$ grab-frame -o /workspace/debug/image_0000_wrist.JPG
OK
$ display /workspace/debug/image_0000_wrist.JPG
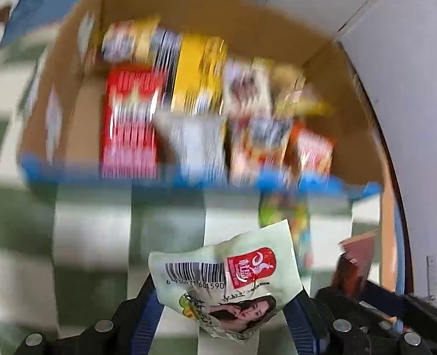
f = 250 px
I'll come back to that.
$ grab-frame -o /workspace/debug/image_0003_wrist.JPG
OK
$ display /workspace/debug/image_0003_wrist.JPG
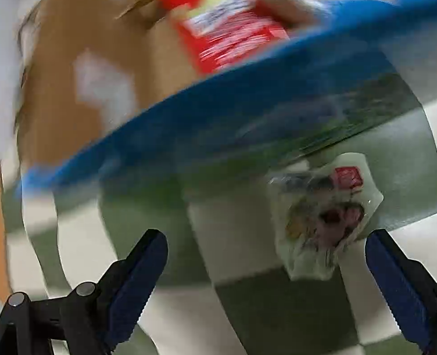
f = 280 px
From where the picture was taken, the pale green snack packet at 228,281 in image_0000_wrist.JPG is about 8.8 cm away.
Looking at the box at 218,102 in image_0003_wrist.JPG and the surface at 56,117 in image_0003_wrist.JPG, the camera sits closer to the box at 218,102 in image_0003_wrist.JPG.
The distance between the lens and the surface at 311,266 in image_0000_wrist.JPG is 30.5 cm.
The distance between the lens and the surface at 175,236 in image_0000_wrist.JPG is 25.6 cm.
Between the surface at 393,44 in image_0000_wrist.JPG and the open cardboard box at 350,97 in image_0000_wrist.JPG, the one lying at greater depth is the surface at 393,44 in image_0000_wrist.JPG.
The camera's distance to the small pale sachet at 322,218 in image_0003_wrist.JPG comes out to 14.8 cm.
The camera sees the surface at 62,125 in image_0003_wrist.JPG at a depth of 10.0 cm.
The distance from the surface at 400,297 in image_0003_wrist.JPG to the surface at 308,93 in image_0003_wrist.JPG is 7.4 cm.
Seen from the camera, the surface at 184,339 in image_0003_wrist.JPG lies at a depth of 18.4 cm.
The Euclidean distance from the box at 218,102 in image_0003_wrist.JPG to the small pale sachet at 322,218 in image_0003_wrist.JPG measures 10.8 cm.
